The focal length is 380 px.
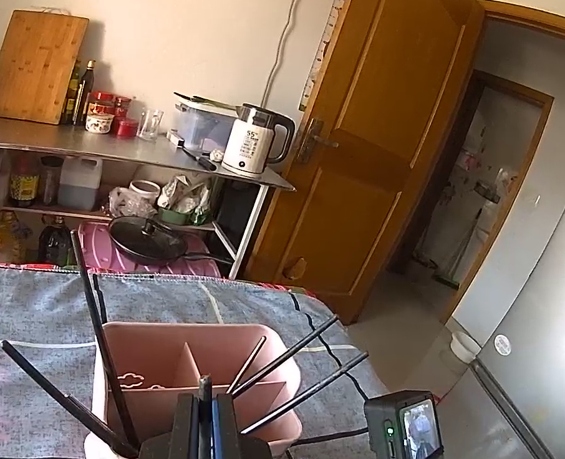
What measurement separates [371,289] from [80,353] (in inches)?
74.30

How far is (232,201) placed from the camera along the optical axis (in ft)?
5.366

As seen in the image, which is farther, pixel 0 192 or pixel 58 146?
pixel 0 192

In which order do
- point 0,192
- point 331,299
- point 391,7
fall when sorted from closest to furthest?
point 0,192 → point 391,7 → point 331,299

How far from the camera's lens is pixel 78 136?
116.8 centimetres

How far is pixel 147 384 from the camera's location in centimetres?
27.0

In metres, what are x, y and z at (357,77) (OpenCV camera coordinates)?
(0.314, -0.611, 1.436)

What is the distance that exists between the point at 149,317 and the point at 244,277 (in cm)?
118.4

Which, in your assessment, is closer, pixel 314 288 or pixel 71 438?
pixel 71 438

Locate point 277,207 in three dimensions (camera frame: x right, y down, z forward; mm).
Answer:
(-20, -87, 1558)

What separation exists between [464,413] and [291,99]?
58.00 inches

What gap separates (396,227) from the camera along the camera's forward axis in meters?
1.948

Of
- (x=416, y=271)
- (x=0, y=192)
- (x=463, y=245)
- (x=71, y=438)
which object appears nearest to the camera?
(x=71, y=438)

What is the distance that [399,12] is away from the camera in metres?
1.377

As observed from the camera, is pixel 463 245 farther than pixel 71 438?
Yes

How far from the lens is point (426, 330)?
102.70 inches

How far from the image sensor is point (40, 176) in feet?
4.115

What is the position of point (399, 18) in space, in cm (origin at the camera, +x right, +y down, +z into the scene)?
(52.3, -89.9, 139.0)

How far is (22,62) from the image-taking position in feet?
3.591

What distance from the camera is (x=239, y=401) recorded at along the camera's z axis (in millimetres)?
270

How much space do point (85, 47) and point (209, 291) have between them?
1.236 metres

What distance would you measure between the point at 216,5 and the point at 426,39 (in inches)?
35.41

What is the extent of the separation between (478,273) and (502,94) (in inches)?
61.50
